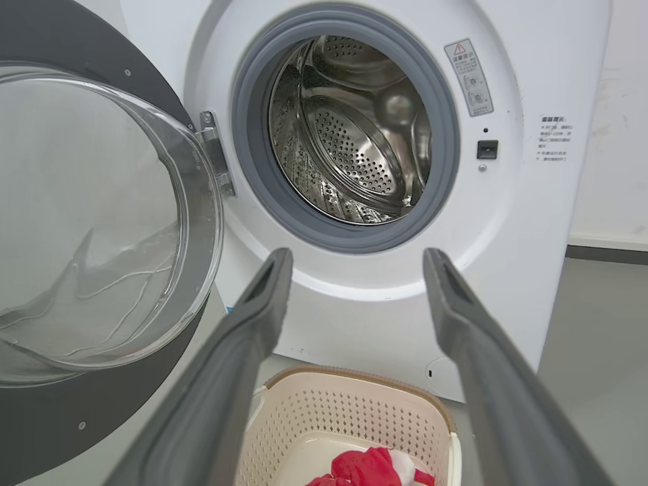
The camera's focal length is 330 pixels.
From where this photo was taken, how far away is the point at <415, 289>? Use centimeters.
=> 50.5 centimeters
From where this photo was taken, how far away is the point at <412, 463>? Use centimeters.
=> 46.5 centimeters
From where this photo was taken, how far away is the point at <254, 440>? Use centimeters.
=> 50.0 centimeters
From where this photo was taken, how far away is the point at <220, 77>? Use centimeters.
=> 49.4 centimeters
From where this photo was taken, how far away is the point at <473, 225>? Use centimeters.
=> 42.6 centimeters
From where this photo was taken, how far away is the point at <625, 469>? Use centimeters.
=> 46.4 centimeters
